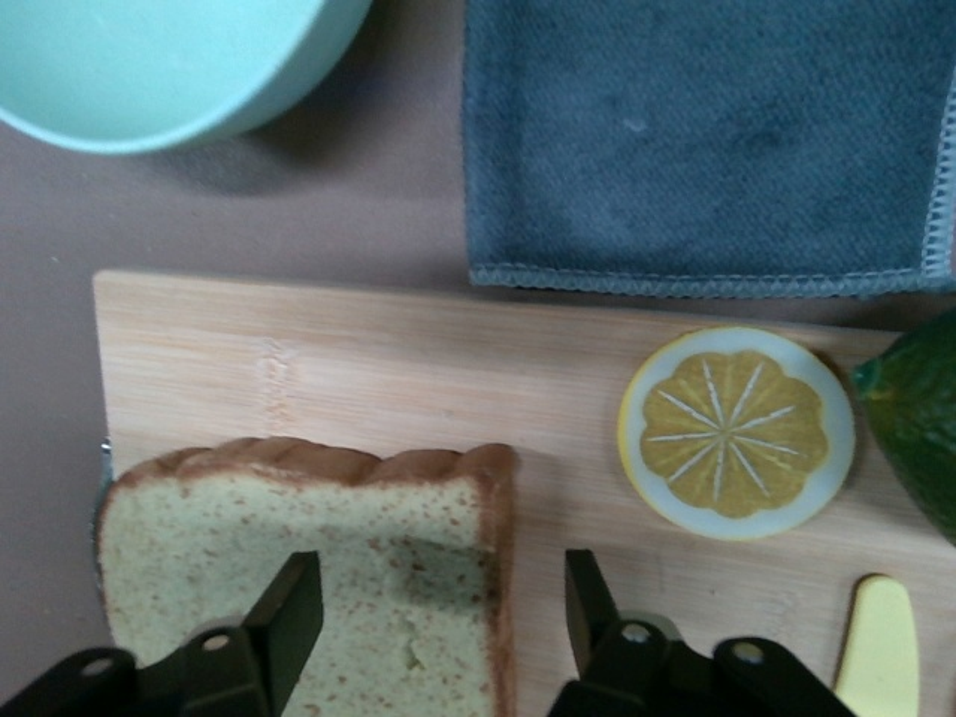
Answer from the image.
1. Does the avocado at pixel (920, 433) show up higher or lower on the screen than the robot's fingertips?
Higher.
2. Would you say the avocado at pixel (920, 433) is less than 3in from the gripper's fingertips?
No.
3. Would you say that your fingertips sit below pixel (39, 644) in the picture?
No.
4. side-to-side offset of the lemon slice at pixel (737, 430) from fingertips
0.078m to the right.
